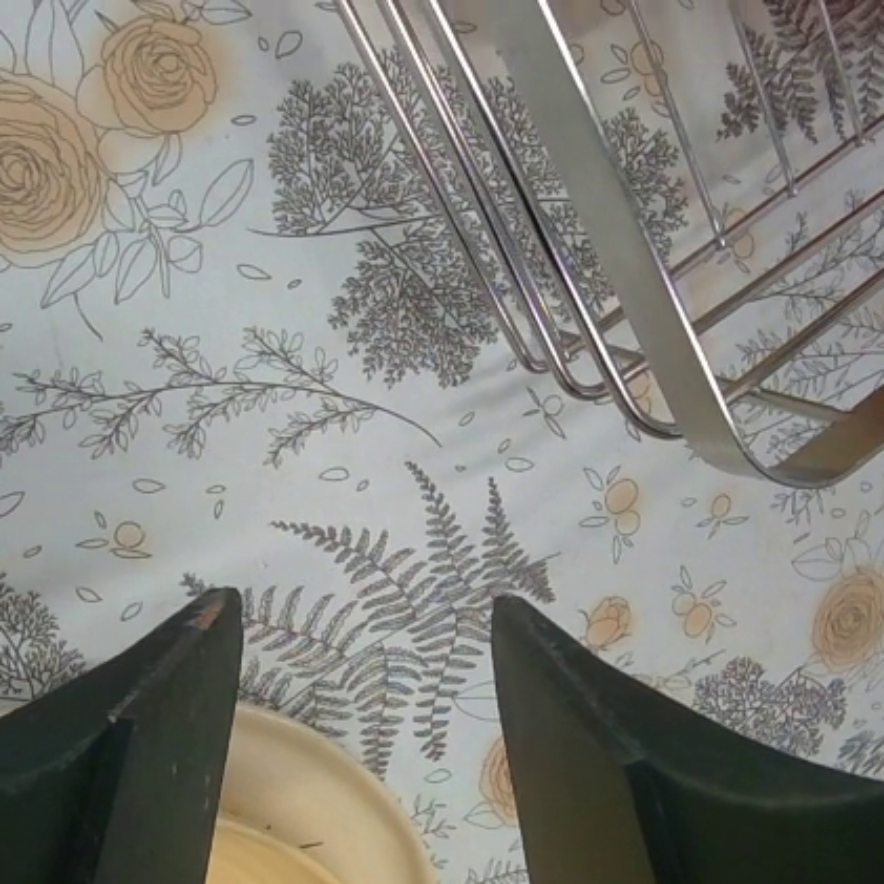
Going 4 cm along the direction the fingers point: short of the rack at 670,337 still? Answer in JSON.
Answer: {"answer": false}
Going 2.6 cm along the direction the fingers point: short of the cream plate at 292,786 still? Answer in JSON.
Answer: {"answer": false}
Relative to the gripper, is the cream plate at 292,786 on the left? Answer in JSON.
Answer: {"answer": true}
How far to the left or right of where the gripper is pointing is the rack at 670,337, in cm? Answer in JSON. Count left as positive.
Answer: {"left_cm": -4.9}
